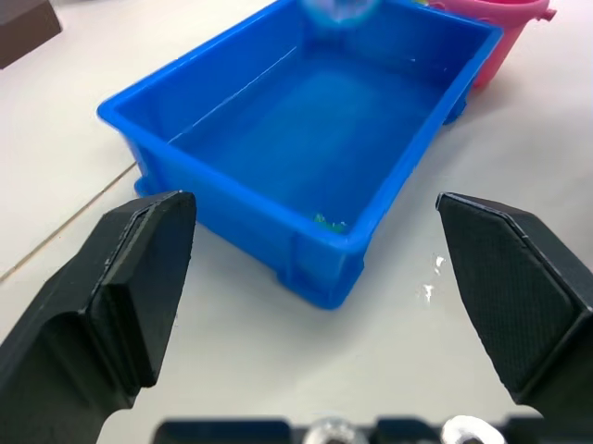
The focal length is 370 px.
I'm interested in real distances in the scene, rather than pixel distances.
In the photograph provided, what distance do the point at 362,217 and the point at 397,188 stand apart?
0.031m

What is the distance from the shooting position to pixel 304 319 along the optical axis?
227mm

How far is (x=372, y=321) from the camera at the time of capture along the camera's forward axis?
0.226m

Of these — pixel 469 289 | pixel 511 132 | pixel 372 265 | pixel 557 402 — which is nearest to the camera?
pixel 557 402

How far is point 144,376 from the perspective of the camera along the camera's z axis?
67 millimetres

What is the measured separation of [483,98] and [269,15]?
0.780 ft

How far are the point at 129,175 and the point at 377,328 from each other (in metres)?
0.223

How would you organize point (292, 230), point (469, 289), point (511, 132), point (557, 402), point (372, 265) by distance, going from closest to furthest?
point (557, 402) < point (469, 289) < point (292, 230) < point (372, 265) < point (511, 132)

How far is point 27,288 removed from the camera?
235 mm

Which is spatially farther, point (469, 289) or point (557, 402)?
point (469, 289)

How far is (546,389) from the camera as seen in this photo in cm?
6.2

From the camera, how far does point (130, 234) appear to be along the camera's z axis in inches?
2.60

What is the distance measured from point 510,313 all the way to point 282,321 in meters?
0.170

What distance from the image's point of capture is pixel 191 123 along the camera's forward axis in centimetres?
29.8

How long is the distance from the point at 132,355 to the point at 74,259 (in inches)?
0.77

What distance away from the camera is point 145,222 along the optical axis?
6.9cm

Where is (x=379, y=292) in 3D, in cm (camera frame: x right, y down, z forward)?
(5.5, 4.7, 23.9)

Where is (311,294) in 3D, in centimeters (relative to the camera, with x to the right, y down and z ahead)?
(1.1, 4.7, 23.1)

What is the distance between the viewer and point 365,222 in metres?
0.182

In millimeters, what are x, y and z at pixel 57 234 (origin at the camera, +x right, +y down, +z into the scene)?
(-174, 10, 264)

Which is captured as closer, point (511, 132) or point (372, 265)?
point (372, 265)

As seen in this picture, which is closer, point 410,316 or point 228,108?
point 410,316
